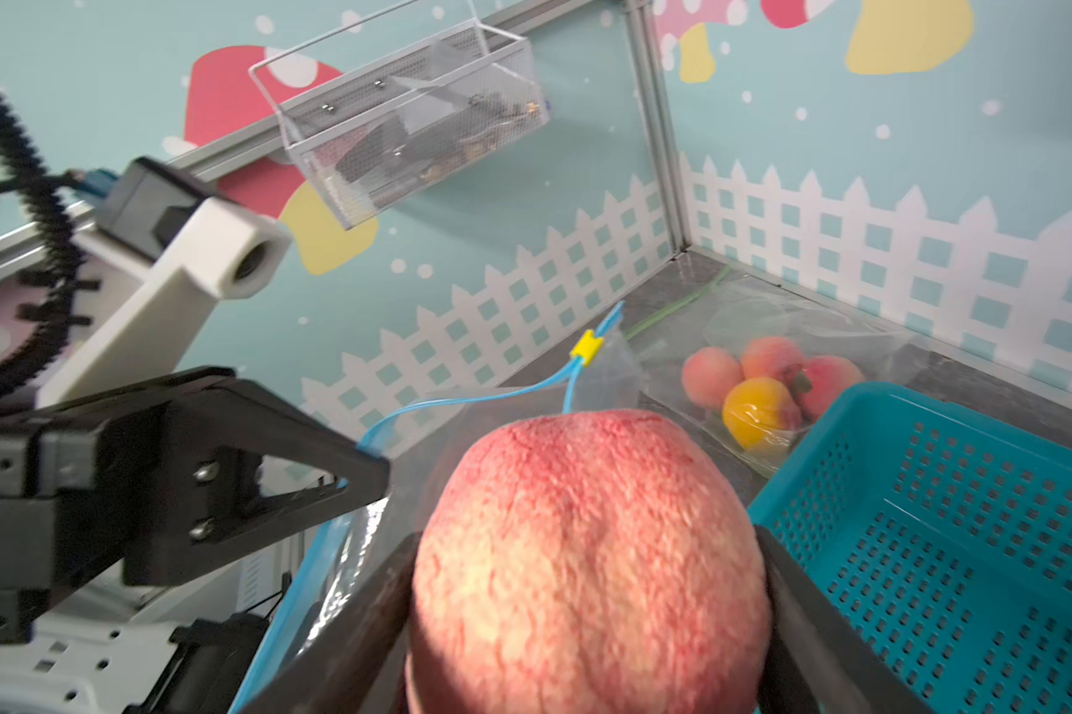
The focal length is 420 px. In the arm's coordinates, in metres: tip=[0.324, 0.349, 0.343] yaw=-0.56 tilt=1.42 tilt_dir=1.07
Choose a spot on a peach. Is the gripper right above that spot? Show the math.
Peach: at (587, 563)
Going straight down, the gripper lands at: (587, 568)
Offset right in the image: about 0.008 m
Offset up in the image: about -0.014 m
Image right, in the arm's axes = (cos(yaw), sin(yaw)) = (cos(-0.56), sin(-0.56)) = (0.847, -0.531)
Image up, in the arm's axes = (-sin(yaw), cos(yaw)) = (0.531, 0.847)
Move = offset right * image right + offset up * image up = 0.008 * (0.847, -0.531) + (-0.014) * (0.531, 0.847) = (-0.001, -0.016) m
Target = tip + move = (0.324, 0.349) + (-0.001, -0.016) = (0.323, 0.333) m
Distance to move = sqrt((-0.001)^2 + (-0.016)^2) = 0.016 m
Lined up (within 0.02 m)? 0.016 < 0.02, so yes
